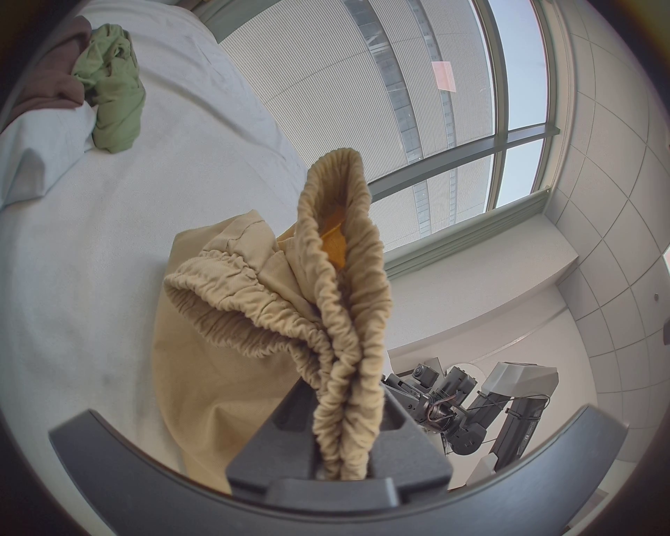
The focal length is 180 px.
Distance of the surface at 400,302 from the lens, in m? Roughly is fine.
1.95 m.
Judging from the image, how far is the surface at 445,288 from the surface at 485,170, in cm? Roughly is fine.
About 129 cm.
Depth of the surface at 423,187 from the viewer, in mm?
1352 mm, roughly.
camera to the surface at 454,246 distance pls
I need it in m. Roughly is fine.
It's roughly 1.81 m from the lens.
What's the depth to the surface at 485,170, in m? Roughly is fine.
It's roughly 1.30 m from the lens.
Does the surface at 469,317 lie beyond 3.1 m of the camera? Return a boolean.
false
